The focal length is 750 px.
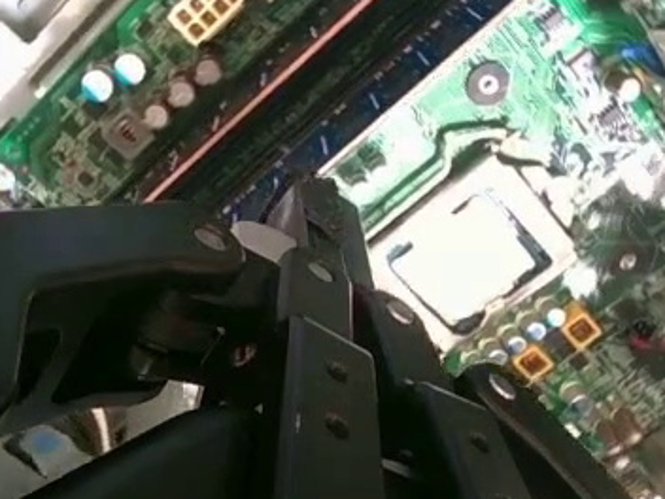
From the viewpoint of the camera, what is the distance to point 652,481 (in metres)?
0.274

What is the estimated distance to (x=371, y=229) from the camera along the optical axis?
22.2cm

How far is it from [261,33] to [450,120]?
0.192 ft

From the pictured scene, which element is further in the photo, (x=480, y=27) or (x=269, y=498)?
(x=480, y=27)

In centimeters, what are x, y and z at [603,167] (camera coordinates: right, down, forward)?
(7.9, -2.4, 22.2)

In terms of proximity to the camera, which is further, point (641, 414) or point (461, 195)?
point (641, 414)

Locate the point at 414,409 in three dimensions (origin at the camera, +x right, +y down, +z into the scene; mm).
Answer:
(11, 21, 98)

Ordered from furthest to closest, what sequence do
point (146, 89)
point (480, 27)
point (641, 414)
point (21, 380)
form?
point (641, 414) → point (146, 89) → point (480, 27) → point (21, 380)

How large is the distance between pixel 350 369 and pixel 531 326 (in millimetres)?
157

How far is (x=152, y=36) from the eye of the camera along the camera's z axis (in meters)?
0.191

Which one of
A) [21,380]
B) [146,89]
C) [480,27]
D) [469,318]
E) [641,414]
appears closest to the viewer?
[21,380]

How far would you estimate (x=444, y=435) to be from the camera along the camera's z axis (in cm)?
9.0

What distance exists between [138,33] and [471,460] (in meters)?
0.148

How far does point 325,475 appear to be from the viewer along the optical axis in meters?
0.073

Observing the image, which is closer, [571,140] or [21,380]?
[21,380]

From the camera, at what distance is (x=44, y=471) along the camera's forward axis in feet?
0.874

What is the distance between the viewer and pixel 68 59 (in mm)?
202

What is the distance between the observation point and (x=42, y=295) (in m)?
0.081

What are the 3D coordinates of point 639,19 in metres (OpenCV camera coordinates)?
(0.081, -0.061, 0.203)

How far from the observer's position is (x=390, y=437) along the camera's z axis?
0.331 ft

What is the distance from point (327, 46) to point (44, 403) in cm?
12.3

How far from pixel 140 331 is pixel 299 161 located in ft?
0.333

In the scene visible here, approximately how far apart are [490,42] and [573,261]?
74 millimetres
